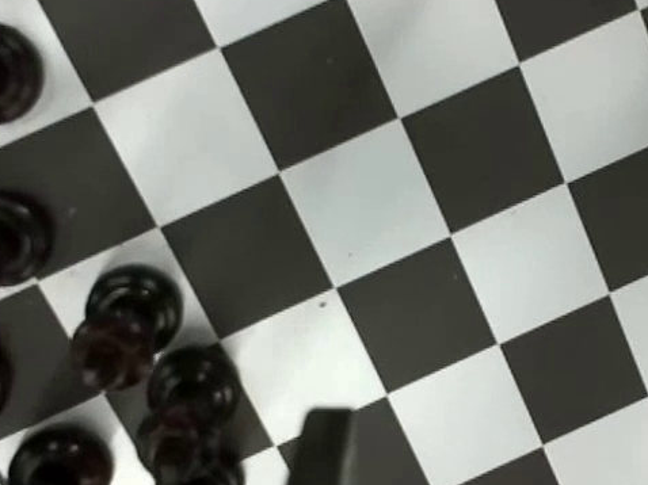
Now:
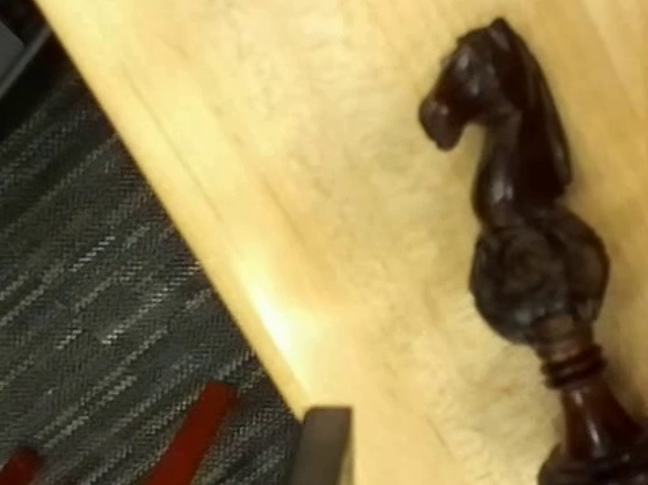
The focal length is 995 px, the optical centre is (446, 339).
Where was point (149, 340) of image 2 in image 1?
hidden
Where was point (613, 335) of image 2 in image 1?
out of view
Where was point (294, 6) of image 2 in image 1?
out of view
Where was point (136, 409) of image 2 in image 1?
out of view
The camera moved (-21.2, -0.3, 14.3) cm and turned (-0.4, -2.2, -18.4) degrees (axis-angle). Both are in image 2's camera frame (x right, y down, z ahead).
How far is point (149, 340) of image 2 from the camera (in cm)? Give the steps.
Same point in image 1: hidden, so can't triangulate
Estimated depth ≈ 124.5 cm
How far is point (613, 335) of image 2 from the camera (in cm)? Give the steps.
Same point in image 1: out of view, so can't triangulate
Estimated depth ≈ 19.8 cm
